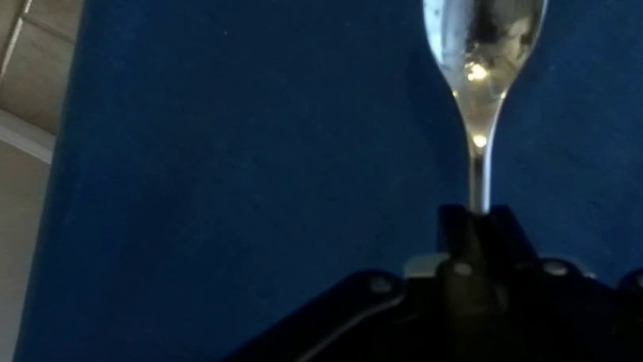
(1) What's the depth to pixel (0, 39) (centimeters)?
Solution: Roughly 106.1 cm.
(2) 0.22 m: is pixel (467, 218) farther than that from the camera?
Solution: No
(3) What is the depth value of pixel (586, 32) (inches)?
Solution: I'd estimate 7.2 in.
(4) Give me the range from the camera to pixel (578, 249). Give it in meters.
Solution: I'd say 0.198 m.
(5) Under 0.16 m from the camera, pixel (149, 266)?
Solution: No
